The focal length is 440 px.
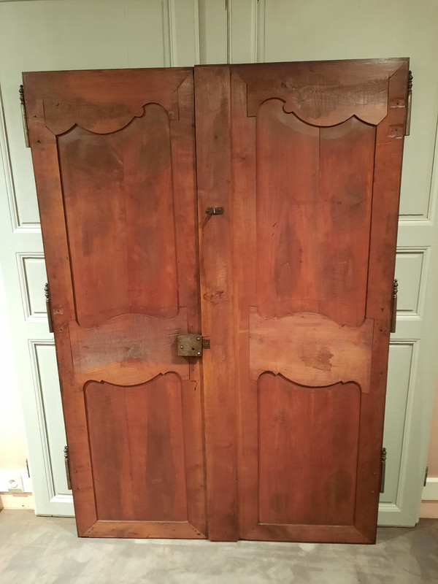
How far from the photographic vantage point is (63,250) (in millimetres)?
1743

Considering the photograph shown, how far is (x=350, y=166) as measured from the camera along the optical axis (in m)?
1.61

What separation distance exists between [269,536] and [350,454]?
1.77 feet

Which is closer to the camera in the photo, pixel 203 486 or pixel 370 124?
pixel 370 124

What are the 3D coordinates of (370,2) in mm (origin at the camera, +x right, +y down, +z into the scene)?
(542, -1035, 1571)

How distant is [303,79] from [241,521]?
72.7 inches

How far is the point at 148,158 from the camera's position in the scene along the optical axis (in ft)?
5.45

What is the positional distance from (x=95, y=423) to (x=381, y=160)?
157 cm

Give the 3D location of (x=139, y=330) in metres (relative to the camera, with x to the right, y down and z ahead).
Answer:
(-0.33, 0.16, 1.80)

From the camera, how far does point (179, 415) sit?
1893 millimetres

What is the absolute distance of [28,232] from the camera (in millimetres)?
1859

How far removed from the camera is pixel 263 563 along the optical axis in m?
1.89

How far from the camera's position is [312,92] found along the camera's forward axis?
1559mm

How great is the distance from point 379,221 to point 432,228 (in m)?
0.27

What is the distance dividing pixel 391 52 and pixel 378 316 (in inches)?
38.6

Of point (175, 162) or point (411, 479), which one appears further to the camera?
point (411, 479)

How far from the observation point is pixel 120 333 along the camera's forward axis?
5.93ft

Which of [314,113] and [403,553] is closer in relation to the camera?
[314,113]

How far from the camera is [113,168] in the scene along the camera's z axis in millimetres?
1675

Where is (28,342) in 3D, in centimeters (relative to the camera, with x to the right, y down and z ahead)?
(-86, 23, 197)

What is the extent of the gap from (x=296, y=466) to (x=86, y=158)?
154cm
